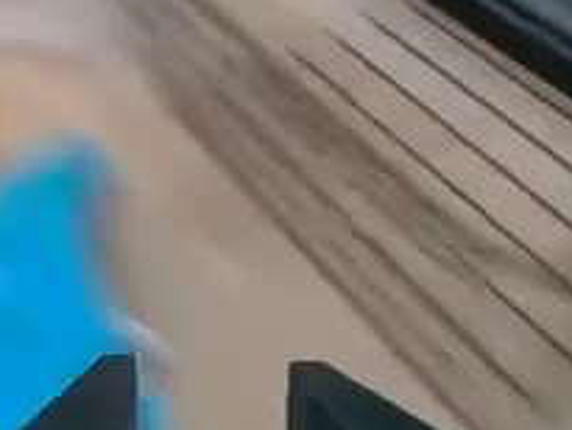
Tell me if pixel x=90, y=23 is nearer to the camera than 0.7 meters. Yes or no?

Yes.

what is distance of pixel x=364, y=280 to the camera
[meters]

About 0.382 meters.

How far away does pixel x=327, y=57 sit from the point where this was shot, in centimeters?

About 48.7 centimeters.

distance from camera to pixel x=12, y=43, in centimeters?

About 49.4 centimeters.

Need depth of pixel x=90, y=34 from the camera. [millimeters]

About 500 millimeters.

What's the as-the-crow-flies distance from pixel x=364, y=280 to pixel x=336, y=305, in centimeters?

About 1.8 centimeters.

